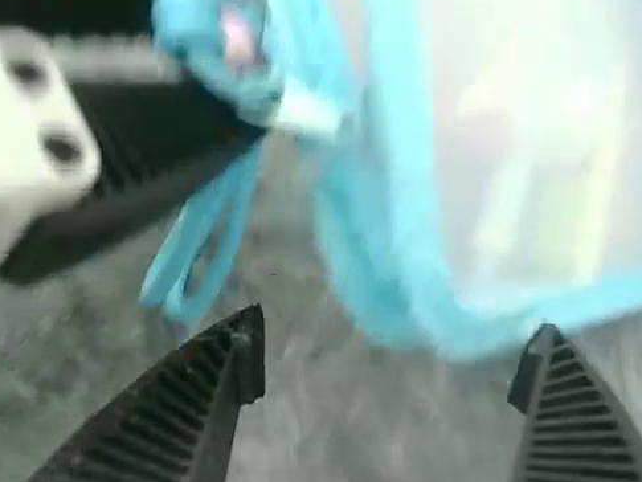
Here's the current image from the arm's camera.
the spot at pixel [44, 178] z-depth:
7.8 centimeters
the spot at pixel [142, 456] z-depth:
9.2 centimeters
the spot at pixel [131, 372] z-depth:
18.5 centimeters
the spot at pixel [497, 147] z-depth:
23.3 centimeters
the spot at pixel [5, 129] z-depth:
7.5 centimeters
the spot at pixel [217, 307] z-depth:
19.7 centimeters
